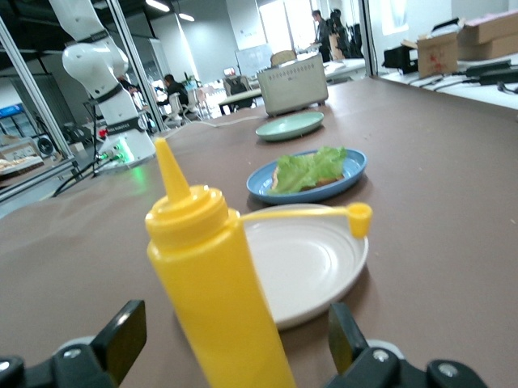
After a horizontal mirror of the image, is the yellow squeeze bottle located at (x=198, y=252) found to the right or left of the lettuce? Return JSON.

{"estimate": "right"}

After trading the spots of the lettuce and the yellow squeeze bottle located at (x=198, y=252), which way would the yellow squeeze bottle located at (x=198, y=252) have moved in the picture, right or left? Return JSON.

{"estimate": "right"}

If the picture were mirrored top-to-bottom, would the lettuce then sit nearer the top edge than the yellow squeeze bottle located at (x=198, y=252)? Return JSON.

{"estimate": "no"}

